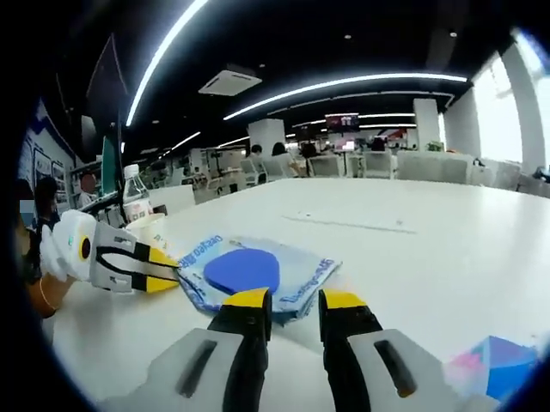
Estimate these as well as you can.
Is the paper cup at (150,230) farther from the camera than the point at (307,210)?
No
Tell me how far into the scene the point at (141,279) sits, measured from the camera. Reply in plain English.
By my estimate, the point at (141,279) is 6.5 inches from the camera.
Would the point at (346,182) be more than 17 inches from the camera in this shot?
Yes
